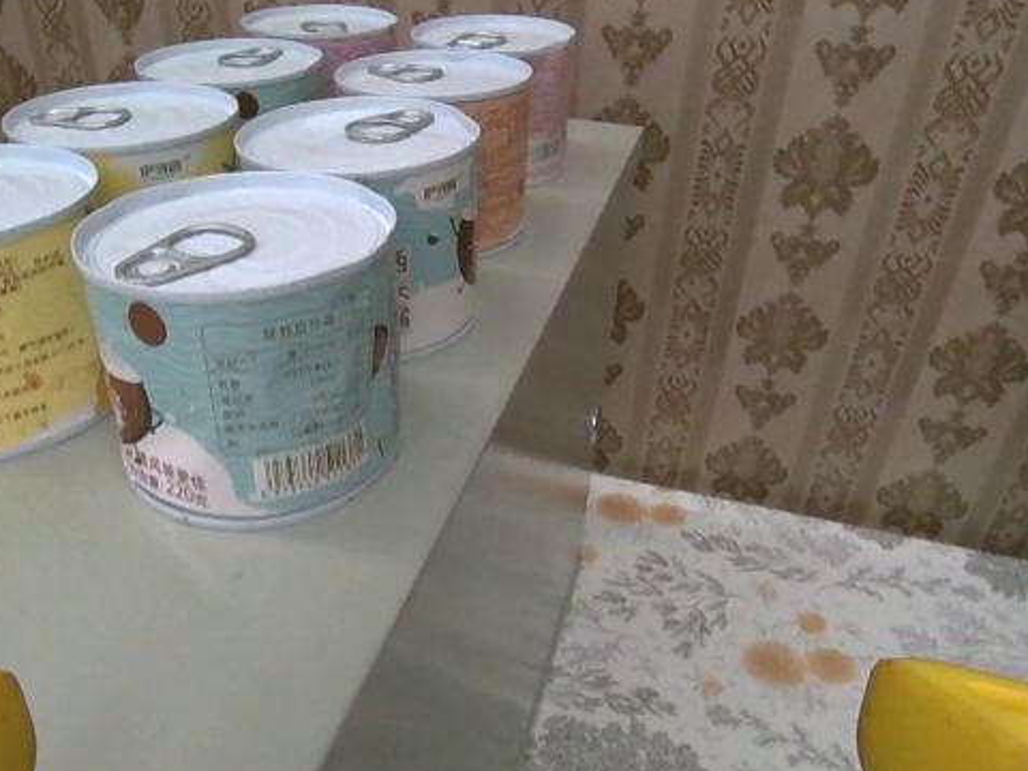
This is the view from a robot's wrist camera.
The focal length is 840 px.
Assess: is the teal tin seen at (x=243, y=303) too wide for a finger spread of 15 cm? no
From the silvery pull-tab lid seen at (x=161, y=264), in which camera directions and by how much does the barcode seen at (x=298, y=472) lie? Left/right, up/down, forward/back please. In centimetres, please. right 2.8 cm; down 4.7 cm; forward 1.3 cm
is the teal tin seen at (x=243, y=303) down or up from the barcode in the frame up
